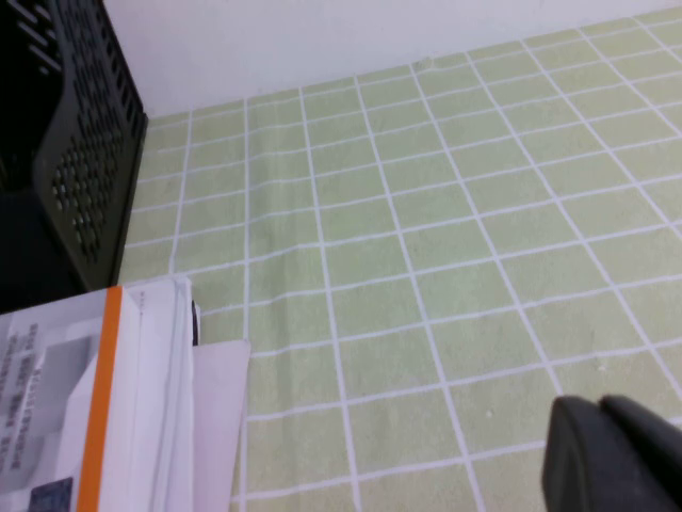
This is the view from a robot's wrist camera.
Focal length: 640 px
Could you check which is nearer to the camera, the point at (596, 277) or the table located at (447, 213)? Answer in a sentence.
The point at (596, 277) is closer.
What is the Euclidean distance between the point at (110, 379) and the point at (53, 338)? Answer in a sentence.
They're about 0.051 metres apart.
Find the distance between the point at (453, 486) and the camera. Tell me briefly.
Somewhere near 0.260 metres.
